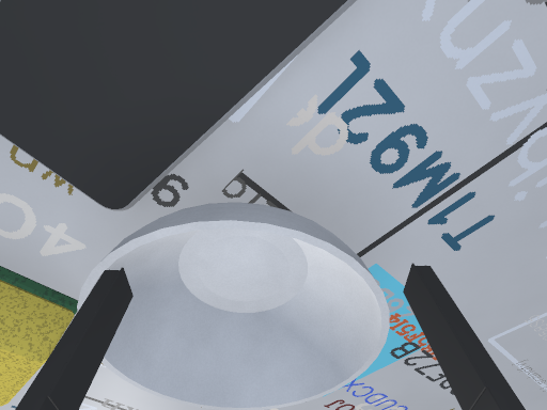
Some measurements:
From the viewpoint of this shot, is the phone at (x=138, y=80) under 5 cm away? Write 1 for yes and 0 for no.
0

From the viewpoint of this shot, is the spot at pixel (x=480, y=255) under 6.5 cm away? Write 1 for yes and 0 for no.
0

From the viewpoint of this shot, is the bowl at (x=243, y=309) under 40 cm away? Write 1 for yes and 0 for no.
1

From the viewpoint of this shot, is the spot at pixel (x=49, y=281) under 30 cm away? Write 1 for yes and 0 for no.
1

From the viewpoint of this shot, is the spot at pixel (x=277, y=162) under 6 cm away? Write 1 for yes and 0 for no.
0

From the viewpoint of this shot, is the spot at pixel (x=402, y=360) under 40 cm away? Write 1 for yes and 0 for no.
1

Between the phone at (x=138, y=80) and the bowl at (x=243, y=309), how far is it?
12.3 cm.

